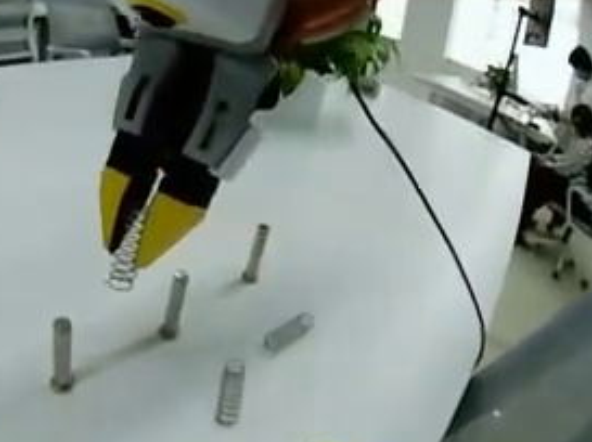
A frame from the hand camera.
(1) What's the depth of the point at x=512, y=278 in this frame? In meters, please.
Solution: It's about 2.546 m away.
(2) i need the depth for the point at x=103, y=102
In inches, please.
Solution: Close to 32.3 in.
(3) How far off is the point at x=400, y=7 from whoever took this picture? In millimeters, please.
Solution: Close to 5250 mm.
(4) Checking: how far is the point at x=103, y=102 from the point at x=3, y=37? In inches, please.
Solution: Straight line: 93.6 in.
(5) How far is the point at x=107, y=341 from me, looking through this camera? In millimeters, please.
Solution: Depth: 311 mm.
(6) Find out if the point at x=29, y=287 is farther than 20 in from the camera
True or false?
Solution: false
